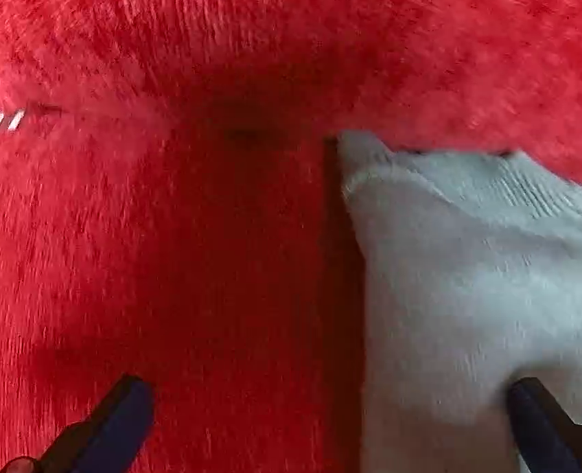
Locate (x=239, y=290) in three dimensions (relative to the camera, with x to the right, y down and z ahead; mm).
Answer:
(-17, 18, 141)

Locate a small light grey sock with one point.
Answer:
(541, 309)

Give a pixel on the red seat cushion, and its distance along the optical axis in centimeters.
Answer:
(82, 338), 13.1 centimeters

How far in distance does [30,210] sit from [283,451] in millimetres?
132

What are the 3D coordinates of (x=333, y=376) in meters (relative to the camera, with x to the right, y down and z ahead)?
(0.013, 0.045, 0.130)

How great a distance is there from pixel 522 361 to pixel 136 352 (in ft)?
0.409

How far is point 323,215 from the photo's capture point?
154 mm

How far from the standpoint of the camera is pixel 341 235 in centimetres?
15.0

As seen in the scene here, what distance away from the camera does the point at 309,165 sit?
16.2 cm

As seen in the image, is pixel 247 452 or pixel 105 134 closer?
pixel 247 452

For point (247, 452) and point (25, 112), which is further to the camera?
point (25, 112)

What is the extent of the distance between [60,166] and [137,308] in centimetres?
7.3

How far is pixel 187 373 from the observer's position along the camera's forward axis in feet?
0.421

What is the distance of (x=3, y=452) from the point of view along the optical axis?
10.9 centimetres

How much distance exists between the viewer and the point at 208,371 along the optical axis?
0.129 meters

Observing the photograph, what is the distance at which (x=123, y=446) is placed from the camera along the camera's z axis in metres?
0.094

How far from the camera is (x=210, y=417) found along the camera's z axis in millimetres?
123

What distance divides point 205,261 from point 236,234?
0.57 inches
